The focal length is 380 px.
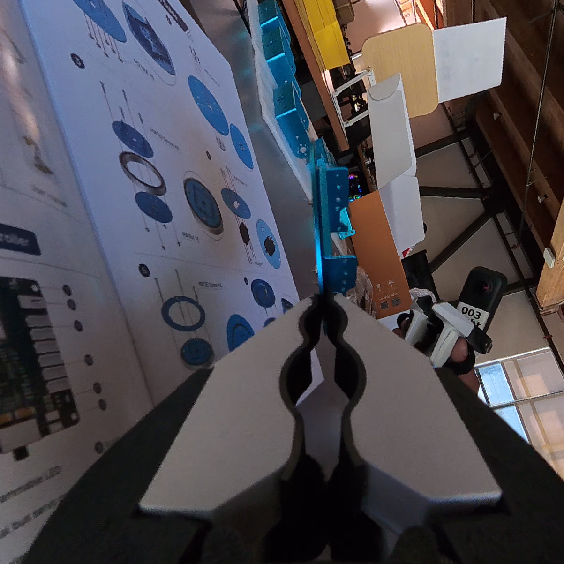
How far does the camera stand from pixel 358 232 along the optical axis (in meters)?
0.823

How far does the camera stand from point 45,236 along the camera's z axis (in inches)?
4.19

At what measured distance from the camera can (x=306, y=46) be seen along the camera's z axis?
127.9 centimetres

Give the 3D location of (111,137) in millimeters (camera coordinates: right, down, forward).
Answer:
(-63, -53, 166)

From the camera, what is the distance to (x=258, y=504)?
63mm

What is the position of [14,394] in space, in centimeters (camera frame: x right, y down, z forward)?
(-5.2, 2.4, 8.1)

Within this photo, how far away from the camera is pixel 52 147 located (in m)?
0.129

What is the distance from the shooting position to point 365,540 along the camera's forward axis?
20.4cm

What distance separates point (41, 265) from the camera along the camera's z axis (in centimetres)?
10.1

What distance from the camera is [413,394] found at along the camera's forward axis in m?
0.081

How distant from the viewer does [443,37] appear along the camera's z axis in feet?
4.235

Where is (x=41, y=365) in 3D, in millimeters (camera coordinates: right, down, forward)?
(-51, 20, 89)
